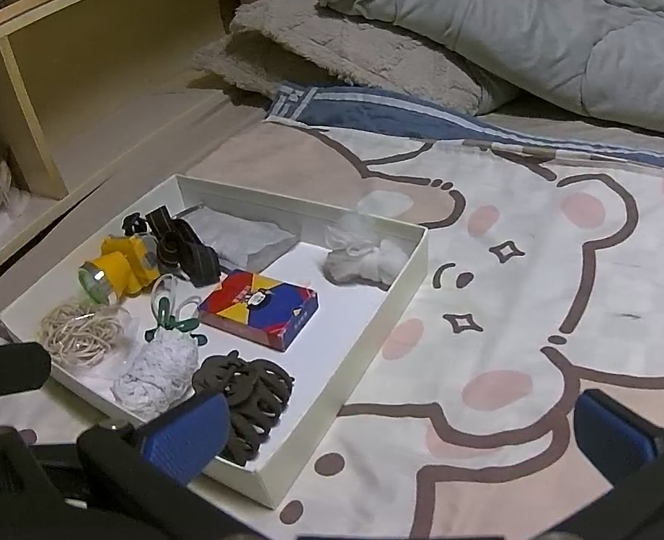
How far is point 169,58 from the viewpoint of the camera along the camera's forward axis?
1075mm

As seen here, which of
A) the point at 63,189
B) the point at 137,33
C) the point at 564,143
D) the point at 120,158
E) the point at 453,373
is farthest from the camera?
the point at 137,33

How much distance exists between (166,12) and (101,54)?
0.618ft

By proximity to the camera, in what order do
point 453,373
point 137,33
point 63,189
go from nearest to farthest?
point 453,373, point 63,189, point 137,33

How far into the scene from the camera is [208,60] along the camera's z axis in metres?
0.892

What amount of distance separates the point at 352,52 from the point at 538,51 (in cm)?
26.3

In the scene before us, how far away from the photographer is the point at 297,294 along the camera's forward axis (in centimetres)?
46.0

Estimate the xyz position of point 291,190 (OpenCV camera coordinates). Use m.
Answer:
(-0.049, -0.094, 0.636)

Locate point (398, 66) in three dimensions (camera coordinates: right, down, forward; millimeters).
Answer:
(88, -286, 716)

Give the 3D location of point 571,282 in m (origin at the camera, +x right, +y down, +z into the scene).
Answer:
(0.204, 0.012, 0.429)

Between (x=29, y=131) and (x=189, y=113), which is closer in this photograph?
(x=29, y=131)

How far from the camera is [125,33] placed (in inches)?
38.10

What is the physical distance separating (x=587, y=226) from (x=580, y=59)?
12.35 inches

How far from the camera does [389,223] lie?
48.7cm

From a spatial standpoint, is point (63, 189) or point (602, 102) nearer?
point (602, 102)

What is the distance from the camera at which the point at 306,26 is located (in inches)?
29.63

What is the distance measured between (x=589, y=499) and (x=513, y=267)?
0.238 metres

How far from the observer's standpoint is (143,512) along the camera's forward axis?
0.214 ft

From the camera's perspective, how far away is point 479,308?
0.438m

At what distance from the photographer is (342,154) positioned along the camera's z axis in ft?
2.187

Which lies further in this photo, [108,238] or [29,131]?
[29,131]

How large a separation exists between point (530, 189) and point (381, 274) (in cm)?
19.3

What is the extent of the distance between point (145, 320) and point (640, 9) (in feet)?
2.606
